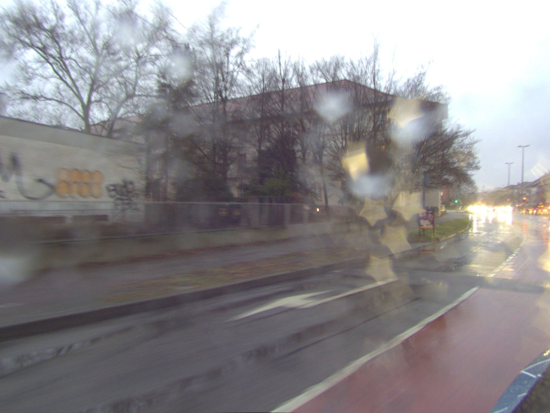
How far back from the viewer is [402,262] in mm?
9132

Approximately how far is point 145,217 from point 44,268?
3.42 meters

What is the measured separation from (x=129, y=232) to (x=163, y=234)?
1.94 m

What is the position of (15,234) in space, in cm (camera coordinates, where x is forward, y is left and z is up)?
(655, 516, -54)

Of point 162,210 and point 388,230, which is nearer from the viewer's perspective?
point 162,210

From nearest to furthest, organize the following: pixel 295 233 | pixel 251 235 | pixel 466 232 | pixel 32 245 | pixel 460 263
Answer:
1. pixel 32 245
2. pixel 460 263
3. pixel 251 235
4. pixel 295 233
5. pixel 466 232

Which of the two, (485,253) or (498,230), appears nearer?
(485,253)

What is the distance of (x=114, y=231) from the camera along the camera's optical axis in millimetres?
7931

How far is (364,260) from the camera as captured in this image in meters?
9.59

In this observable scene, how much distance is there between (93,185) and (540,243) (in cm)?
2164

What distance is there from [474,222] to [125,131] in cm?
4229

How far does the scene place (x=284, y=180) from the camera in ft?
70.4

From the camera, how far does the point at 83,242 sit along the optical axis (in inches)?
276

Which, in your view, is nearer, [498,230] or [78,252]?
[78,252]

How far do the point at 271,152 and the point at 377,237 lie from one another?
1388 cm

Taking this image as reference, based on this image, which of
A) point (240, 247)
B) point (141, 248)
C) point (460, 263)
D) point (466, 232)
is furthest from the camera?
point (466, 232)

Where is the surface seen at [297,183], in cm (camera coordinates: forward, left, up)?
(2420, -154, 153)

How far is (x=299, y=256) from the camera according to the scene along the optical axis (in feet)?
29.9

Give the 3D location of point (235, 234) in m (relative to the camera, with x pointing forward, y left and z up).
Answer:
(10.67, 1.26, -0.86)

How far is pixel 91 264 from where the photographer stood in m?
7.02

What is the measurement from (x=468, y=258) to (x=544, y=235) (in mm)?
10313

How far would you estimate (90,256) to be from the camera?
7.17 meters

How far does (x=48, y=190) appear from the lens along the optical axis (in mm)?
17079
